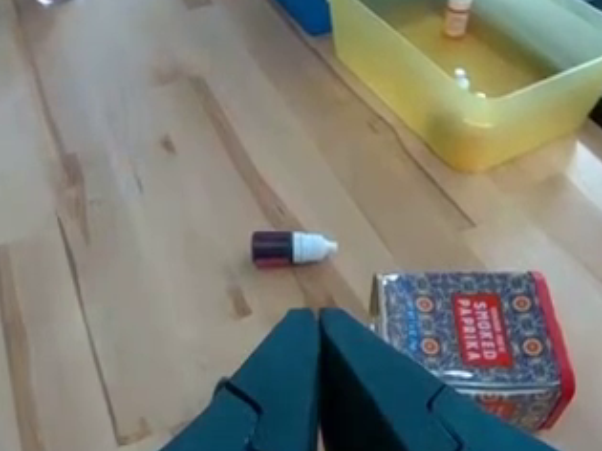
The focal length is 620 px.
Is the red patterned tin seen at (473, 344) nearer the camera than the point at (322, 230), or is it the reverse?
the red patterned tin seen at (473, 344)
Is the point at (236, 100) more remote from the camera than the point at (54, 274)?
yes
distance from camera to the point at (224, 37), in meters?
0.518 metres
